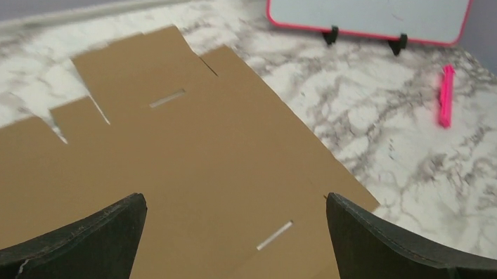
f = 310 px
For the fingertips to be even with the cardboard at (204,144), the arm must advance 21.6 centimeters.
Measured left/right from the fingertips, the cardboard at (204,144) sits 5.5 centimeters left.
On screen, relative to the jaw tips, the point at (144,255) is lower.
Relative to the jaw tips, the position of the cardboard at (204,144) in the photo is higher.
